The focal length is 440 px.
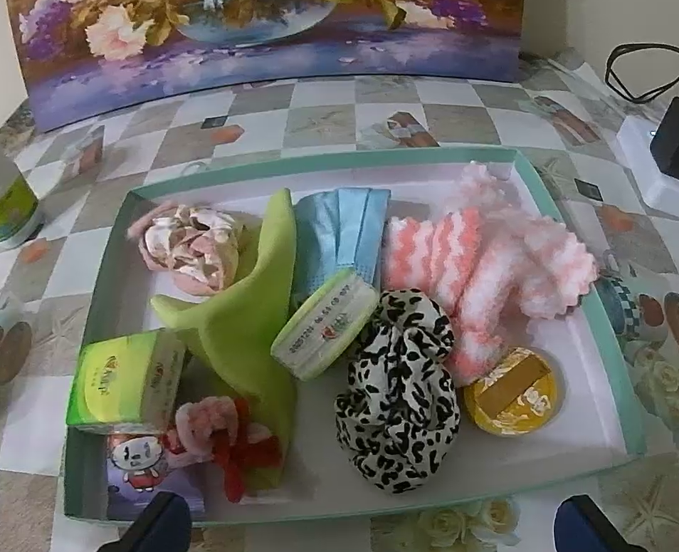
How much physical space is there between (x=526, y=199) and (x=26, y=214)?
1.370 ft

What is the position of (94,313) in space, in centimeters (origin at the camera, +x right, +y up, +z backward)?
(-15.0, -1.6, -23.7)

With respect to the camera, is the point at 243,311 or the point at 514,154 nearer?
the point at 243,311

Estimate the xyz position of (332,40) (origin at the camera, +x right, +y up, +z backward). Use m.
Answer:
(-0.012, 0.258, -0.425)

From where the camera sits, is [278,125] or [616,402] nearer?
[616,402]

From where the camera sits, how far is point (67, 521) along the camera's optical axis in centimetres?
18.4

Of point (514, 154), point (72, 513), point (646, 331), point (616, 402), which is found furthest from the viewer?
point (514, 154)

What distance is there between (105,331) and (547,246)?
0.27 m

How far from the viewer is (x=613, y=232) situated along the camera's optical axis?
0.29m

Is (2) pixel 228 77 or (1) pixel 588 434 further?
(2) pixel 228 77

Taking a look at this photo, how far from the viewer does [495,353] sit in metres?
0.20

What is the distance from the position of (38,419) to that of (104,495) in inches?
3.33

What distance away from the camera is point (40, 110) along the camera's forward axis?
45.0 centimetres

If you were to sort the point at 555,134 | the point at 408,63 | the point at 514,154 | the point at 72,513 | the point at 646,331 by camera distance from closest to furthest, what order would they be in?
the point at 72,513, the point at 646,331, the point at 514,154, the point at 555,134, the point at 408,63

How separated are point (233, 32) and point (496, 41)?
0.28 m

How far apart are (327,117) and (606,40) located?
409mm

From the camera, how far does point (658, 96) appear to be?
45.7 cm

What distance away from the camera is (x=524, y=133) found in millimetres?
364

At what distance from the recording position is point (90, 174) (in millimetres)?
380

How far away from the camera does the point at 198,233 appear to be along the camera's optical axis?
268mm

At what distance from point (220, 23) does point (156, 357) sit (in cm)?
39.0

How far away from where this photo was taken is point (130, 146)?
39.9cm

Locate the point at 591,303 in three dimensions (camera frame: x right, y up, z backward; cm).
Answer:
(14.4, -1.0, -22.3)
